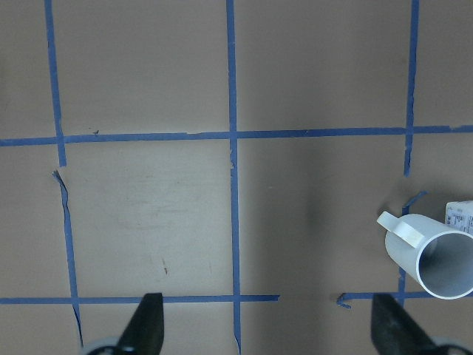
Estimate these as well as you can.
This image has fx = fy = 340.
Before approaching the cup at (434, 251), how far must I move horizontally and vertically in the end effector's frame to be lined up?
Right 26.2 cm / down 7.9 cm
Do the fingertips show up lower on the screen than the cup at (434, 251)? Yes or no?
Yes
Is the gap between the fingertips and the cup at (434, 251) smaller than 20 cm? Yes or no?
No
